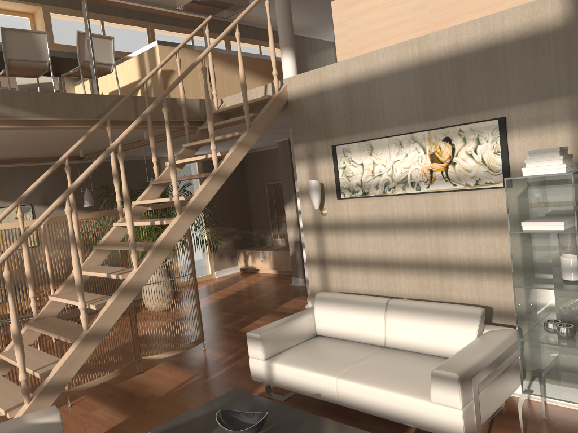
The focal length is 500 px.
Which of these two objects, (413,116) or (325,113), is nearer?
(413,116)

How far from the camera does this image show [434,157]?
3831mm

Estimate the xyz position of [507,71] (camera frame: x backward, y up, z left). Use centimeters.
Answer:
(-340, 99, -148)

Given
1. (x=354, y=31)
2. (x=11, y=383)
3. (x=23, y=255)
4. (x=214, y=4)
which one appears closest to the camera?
(x=11, y=383)

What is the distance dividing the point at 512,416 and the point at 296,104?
3125 millimetres

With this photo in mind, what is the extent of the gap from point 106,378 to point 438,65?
12.8ft

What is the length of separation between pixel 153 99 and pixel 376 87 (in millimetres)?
2239

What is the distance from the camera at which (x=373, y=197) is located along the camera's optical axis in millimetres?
4284

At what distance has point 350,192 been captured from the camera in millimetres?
4422

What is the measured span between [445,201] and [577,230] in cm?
123

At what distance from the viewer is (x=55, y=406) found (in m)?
2.90

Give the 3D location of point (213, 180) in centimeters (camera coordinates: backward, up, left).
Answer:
(-414, 30, 62)

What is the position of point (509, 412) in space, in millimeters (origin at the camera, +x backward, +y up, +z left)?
(-3384, -1330, -1490)

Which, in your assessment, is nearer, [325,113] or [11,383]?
[11,383]

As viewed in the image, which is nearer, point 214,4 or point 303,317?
point 303,317

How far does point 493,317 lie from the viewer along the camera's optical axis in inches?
145

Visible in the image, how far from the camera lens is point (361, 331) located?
12.9 ft

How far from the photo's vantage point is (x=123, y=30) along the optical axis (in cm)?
851

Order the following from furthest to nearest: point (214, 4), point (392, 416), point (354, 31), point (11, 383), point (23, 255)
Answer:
point (214, 4) → point (354, 31) → point (23, 255) → point (11, 383) → point (392, 416)

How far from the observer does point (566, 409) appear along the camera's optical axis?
11.0 ft

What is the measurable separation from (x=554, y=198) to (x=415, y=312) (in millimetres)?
1215

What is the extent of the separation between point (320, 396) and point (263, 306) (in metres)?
3.62

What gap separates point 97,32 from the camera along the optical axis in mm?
8158
